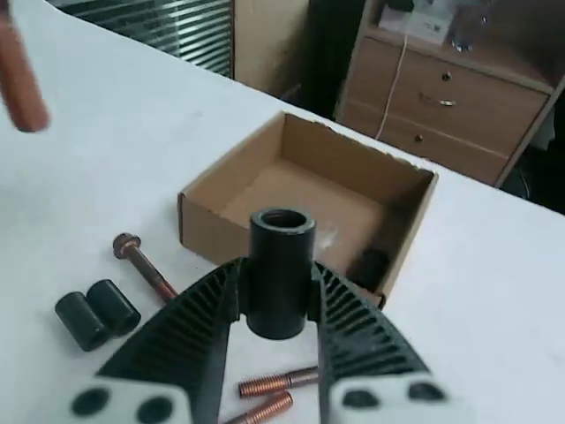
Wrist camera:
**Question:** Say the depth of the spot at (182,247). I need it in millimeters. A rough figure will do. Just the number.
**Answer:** 305

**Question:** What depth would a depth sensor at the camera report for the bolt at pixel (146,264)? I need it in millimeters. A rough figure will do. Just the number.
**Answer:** 274

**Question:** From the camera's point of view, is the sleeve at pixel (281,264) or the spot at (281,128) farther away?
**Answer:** spot at (281,128)

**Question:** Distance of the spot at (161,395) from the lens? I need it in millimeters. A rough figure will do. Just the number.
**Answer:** 73

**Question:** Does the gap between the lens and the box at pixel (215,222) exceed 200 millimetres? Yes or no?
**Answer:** Yes.

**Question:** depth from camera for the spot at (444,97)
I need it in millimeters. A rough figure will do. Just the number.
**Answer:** 1017

